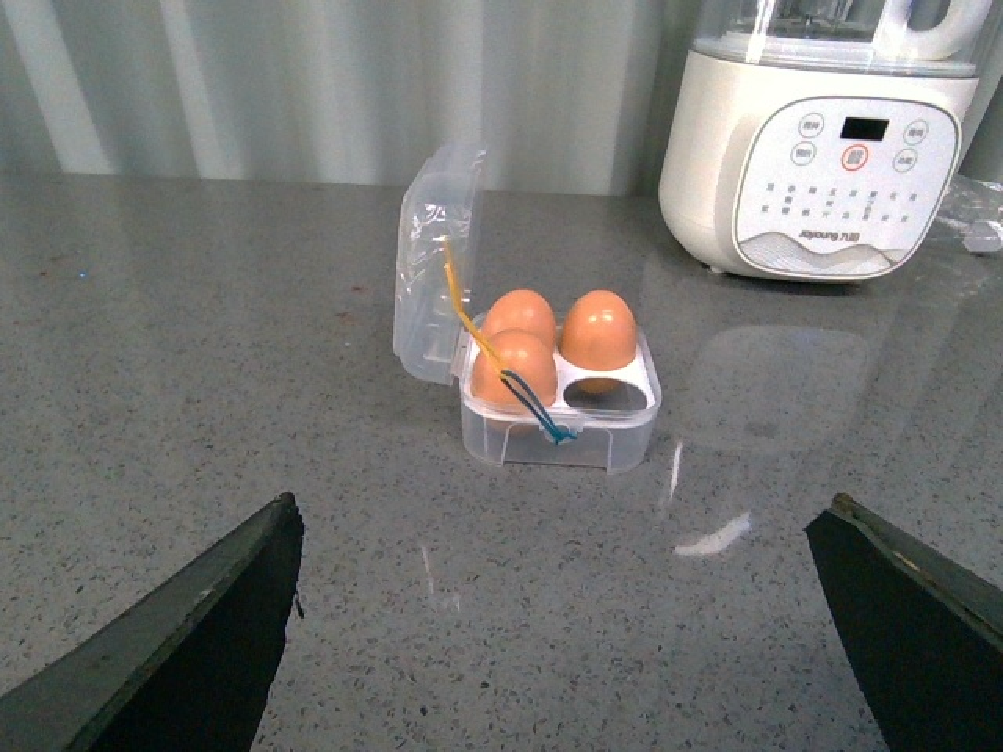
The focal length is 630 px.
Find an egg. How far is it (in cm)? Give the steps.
Location: (521, 309)
Opposite edges: (490, 308), (554, 324)
Size in pixels = sqrt((554 - 490)^2 + (324 - 308)^2) = 66 px
Actual size: about 3.5 cm
Depth = focal length * actual size / size in pixels = 630 * 3.5 / 66 = 33.4 cm
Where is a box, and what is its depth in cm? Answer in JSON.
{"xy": [611, 423], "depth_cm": 29.1}
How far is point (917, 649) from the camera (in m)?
0.079
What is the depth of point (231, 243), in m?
0.549
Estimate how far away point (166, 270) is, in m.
0.497
